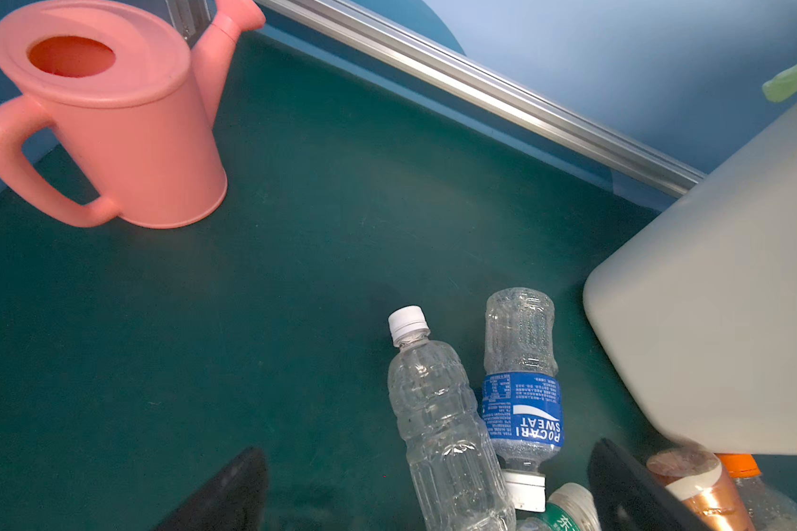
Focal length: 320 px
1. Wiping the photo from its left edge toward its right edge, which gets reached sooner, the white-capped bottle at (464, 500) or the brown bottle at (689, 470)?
the white-capped bottle
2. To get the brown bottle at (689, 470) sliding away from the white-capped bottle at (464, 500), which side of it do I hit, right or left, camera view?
left
